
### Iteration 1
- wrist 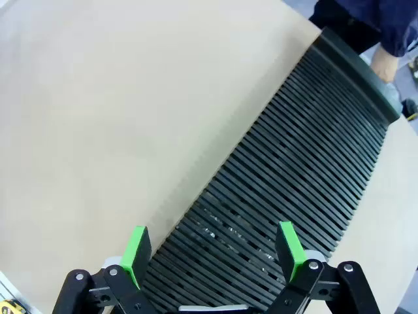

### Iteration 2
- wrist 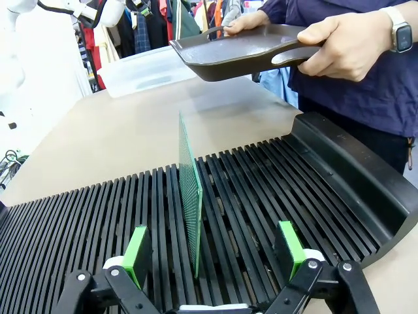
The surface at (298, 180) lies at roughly 214 mm from the camera.
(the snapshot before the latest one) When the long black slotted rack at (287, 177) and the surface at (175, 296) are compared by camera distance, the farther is the long black slotted rack at (287, 177).
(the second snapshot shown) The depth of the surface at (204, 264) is 157 mm.
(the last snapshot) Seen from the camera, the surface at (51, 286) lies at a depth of 144 mm.
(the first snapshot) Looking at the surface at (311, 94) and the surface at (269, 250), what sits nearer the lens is the surface at (269, 250).
